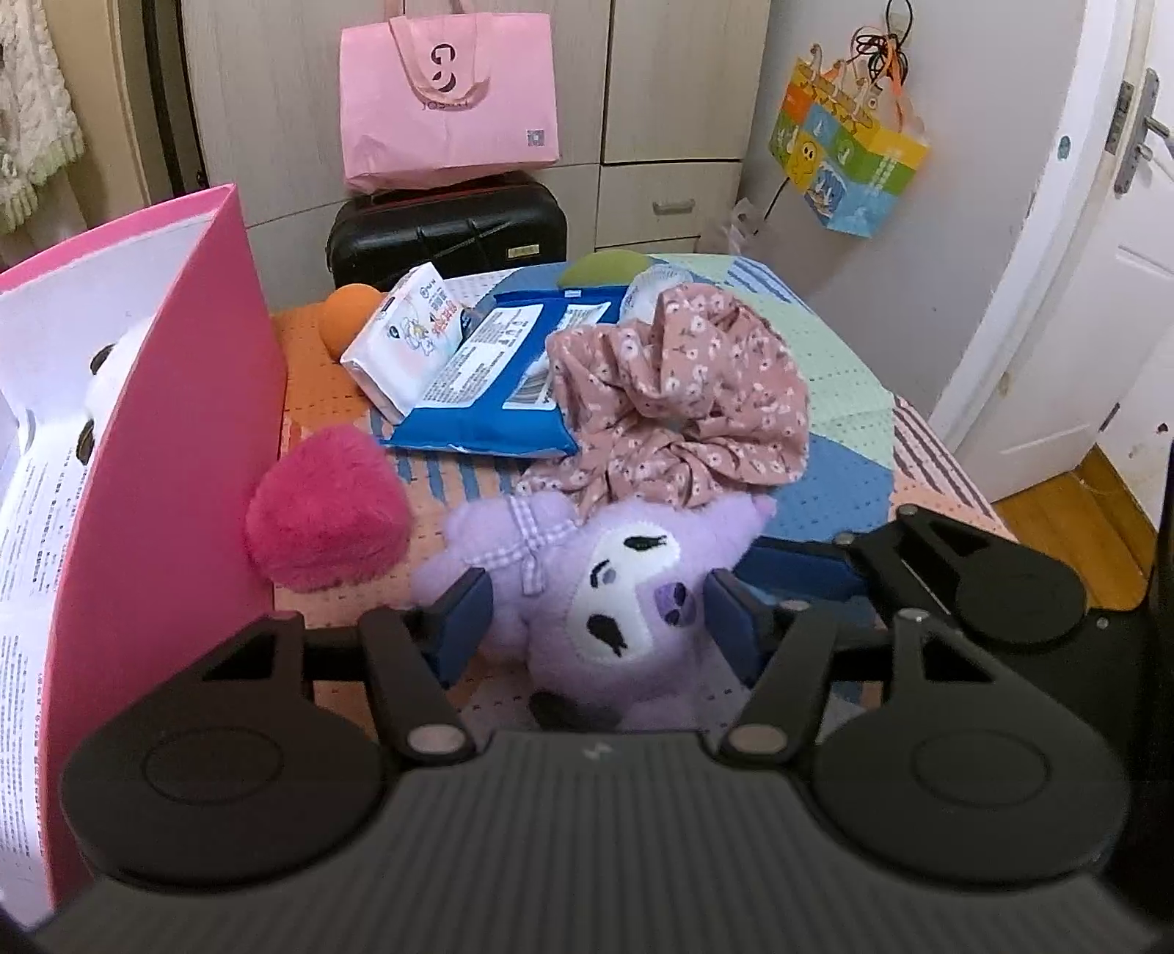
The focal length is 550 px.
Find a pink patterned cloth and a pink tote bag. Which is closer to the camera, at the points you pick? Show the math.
Pink patterned cloth: pixel (687, 409), depth ~ 19.0 cm
Pink tote bag: pixel (442, 100), depth ~ 65.0 cm
Comparison: 19.0 < 65.0
Closer: pink patterned cloth
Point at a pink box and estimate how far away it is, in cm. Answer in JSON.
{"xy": [152, 577], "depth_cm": 9.4}
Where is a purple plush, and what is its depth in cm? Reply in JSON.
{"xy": [596, 604], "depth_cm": 15.0}
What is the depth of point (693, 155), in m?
1.02
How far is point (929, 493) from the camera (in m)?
0.23
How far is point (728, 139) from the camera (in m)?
1.02
